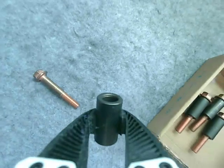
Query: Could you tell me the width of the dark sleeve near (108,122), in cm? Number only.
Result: 1.9
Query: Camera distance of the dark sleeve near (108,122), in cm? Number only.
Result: 11.5
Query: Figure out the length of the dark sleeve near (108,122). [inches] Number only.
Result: 1.6
